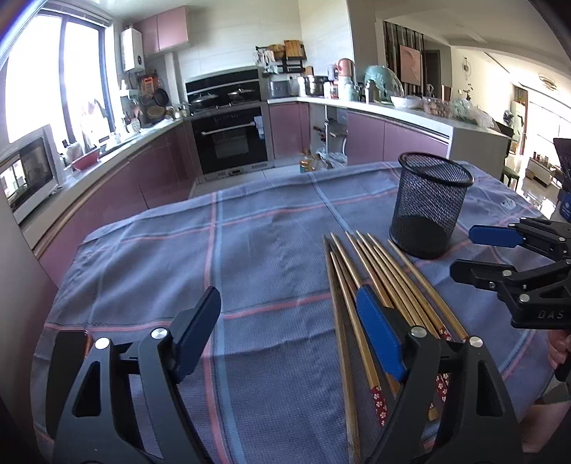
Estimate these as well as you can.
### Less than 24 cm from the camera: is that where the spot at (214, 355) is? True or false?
true

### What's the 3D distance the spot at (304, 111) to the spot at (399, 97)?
around 1293 mm

